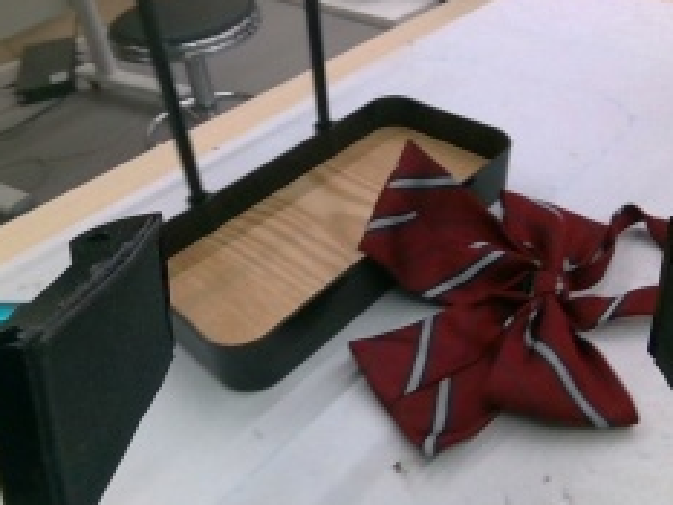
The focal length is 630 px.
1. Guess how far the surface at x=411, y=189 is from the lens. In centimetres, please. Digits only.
28.4
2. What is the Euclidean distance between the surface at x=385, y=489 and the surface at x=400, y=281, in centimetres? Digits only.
10.5
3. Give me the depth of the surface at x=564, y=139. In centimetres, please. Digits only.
38.3
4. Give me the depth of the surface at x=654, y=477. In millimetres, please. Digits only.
219
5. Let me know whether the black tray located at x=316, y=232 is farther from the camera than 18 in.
no
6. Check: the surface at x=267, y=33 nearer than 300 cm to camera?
yes
